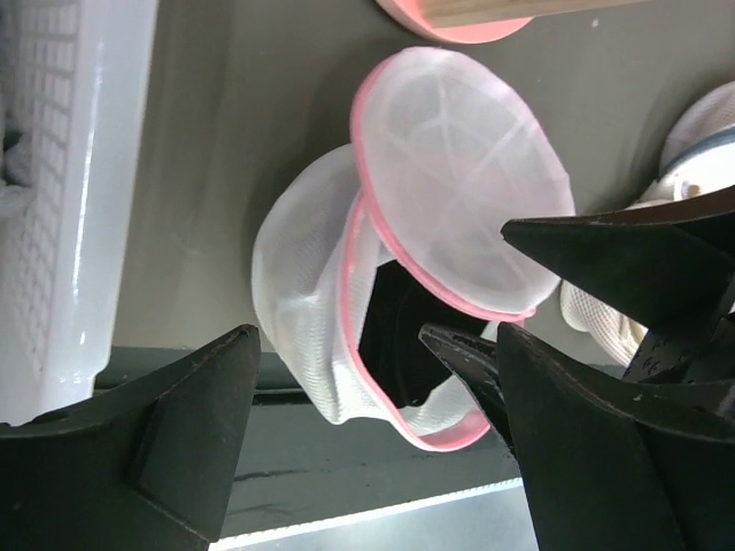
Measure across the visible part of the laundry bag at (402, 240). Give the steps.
True span ≈ 14.7 cm
Edges: (289, 186), (536, 305)
Apparent span = √((536 - 289)² + (305 - 186)²) = 274 px
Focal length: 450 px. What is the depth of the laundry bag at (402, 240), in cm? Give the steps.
Distance = focal length × true span / apparent span = 450 × 14.7 / 274 = 24.1 cm
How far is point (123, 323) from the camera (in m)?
0.251
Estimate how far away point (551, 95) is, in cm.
35.5
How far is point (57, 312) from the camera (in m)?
0.139
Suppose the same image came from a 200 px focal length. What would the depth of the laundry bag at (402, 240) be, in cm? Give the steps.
Distance = focal length × true span / apparent span = 200 × 14.7 / 274 = 10.7 cm
